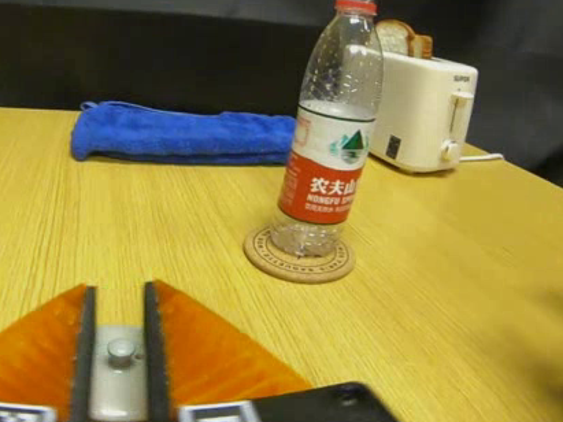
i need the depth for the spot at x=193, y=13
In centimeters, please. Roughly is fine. 56 cm
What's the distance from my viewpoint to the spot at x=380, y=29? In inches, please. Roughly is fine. 23 in
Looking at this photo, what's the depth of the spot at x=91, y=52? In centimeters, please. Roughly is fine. 54 cm
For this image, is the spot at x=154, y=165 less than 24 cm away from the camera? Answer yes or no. No
